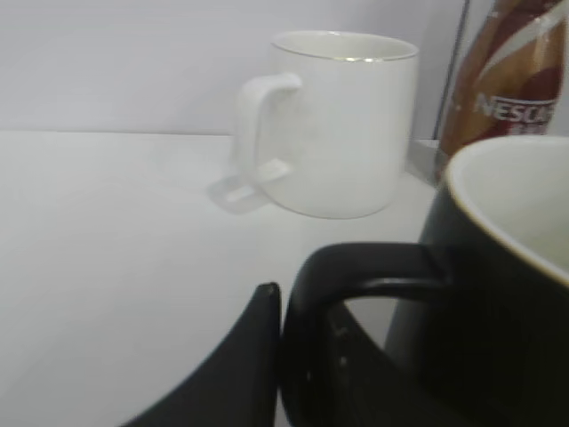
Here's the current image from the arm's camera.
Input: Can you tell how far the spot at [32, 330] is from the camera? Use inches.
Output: About 6.4 in.
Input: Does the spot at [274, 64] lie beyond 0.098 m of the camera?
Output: Yes.
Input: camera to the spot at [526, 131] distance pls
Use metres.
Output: I'd estimate 0.246 m.
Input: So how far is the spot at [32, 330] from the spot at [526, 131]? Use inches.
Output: Close to 10.1 in.
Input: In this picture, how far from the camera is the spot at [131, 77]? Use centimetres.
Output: Close to 32.2 cm.
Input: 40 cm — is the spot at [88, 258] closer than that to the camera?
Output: Yes.
